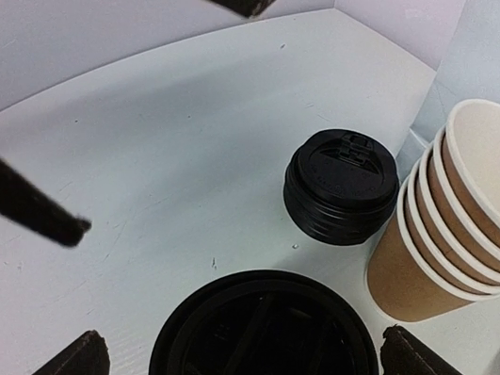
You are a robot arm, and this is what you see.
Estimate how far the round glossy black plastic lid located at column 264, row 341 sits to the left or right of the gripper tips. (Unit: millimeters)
8 right
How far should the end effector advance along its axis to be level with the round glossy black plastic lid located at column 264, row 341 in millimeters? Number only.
12
